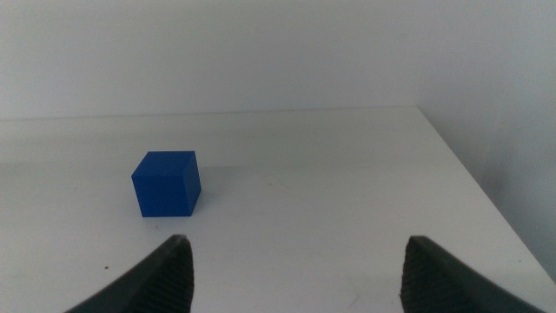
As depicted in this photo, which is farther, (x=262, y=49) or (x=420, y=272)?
(x=262, y=49)

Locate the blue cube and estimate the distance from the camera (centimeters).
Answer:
[167, 183], 39.1 centimeters

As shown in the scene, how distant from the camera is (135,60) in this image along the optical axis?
2.021ft

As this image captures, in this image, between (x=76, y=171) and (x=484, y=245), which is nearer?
(x=484, y=245)

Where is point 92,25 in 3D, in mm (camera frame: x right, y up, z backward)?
(-278, 195, -592)

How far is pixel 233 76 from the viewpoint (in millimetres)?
626

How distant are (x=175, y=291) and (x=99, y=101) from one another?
623mm

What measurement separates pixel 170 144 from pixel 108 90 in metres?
0.17

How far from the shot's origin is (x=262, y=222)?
400 millimetres

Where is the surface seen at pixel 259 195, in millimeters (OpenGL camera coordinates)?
(-21, -45, -442)

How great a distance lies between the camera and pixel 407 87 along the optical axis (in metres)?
0.63

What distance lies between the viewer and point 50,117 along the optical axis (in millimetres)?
656

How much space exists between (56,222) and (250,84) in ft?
1.12

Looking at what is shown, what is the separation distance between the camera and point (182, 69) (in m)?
0.62

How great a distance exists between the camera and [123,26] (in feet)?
1.95

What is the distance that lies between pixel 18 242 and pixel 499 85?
2.234 ft

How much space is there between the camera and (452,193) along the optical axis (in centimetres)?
43.0

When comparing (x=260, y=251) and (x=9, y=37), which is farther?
(x=9, y=37)
